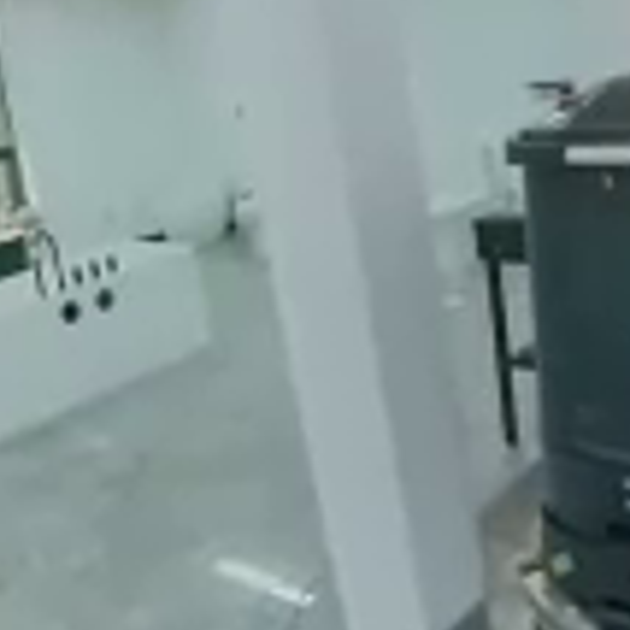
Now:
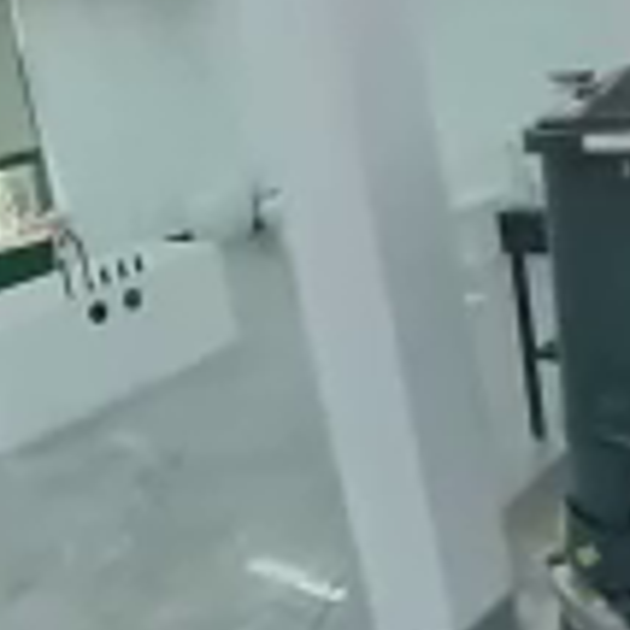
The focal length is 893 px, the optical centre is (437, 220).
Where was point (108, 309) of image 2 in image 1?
[80, 309]
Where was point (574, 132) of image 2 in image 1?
[556, 144]
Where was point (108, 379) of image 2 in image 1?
[79, 380]
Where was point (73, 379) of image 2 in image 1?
[44, 379]
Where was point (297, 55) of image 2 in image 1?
[280, 61]
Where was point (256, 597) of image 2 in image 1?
[227, 601]
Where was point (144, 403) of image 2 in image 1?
[114, 404]
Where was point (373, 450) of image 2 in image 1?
[349, 456]
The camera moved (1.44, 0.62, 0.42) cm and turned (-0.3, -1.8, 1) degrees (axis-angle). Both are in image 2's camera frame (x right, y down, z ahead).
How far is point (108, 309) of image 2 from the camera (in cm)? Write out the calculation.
In image 1: (80, 309)
Lens distortion: too large to triangulate
Depth by eye ≈ 386.6 cm
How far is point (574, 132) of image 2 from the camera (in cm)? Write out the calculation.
In image 1: (556, 144)
Lens distortion: small
With the camera's turn undone = (556, 144) rotated by (0.3, 1.8, -1) degrees = (583, 137)
Shift in x = 583 − 574 = 9 px, too small to triangulate
Depth by eye ≈ 134.2 cm
